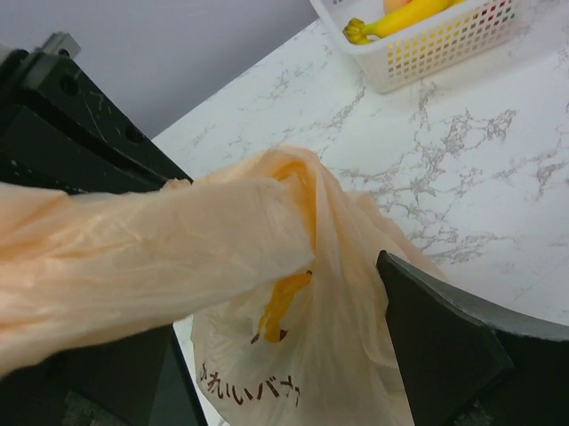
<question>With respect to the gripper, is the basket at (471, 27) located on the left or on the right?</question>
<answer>right</answer>
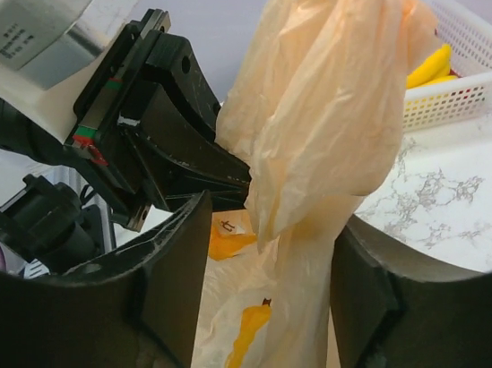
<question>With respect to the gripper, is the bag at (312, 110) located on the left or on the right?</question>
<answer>right</answer>
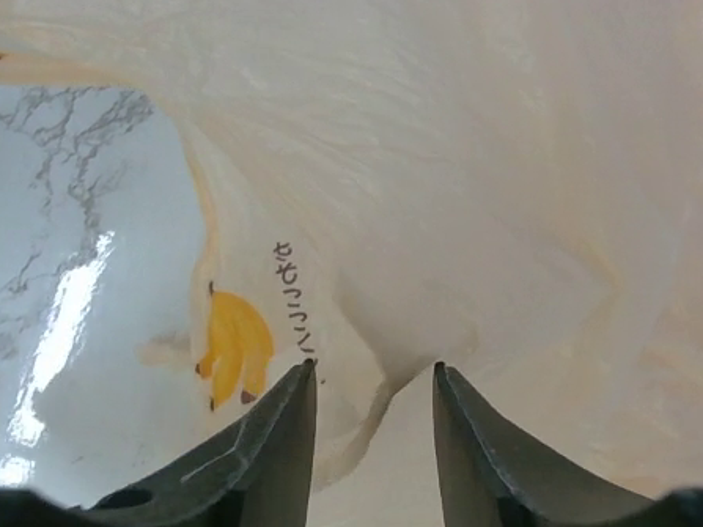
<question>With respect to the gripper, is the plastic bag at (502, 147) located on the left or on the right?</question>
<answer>right</answer>
